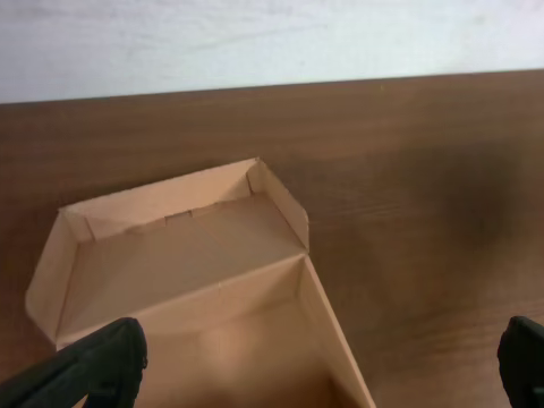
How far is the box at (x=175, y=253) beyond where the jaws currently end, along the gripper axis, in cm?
Projected onto the approach axis, the distance from the fingertips to the box at (x=175, y=253) comes to 21.2 cm.
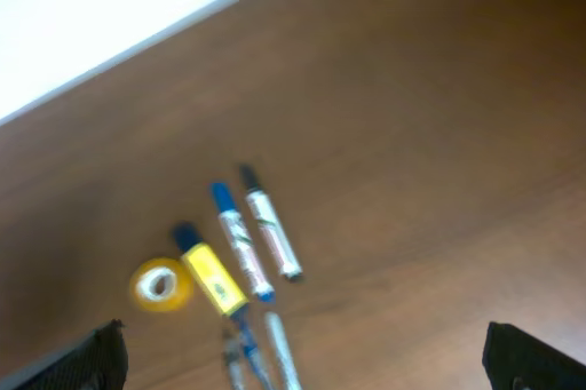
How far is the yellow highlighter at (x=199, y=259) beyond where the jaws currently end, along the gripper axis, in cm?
Projected onto the approach axis, the distance from the fingertips to the yellow highlighter at (x=199, y=259) comes to 25.1 cm.
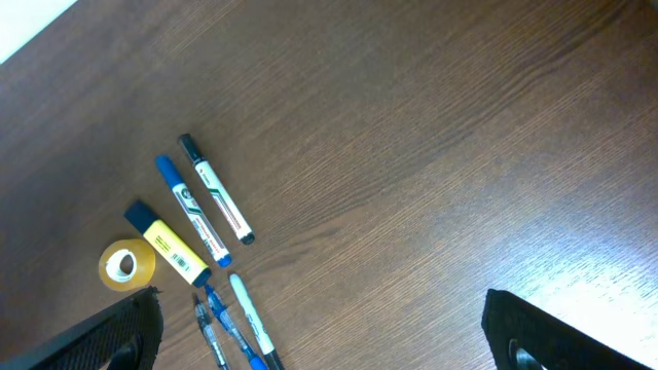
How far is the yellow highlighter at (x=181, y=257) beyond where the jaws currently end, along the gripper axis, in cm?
Projected onto the approach axis, the distance from the fingertips to the yellow highlighter at (x=181, y=257) comes to 21.2 cm.
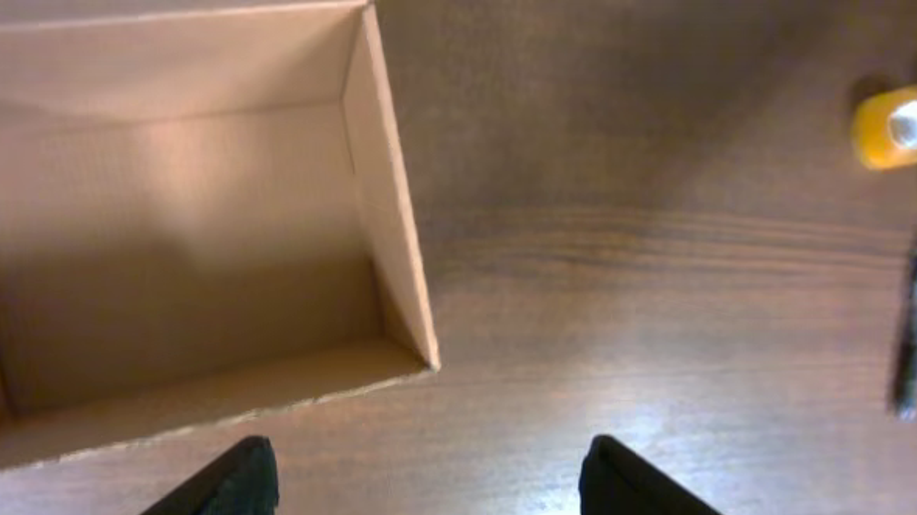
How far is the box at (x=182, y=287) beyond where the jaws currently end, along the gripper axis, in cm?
Projected onto the approach axis, the distance from the fingertips to the box at (x=182, y=287) comes to 15.7 cm.
